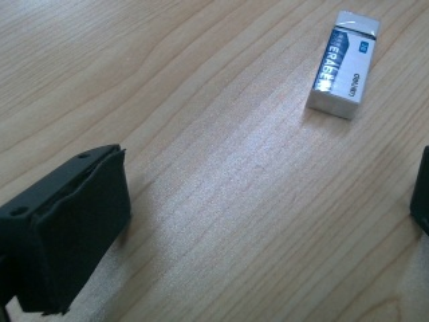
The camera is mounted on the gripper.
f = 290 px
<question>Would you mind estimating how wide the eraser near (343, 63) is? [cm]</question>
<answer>1.7</answer>
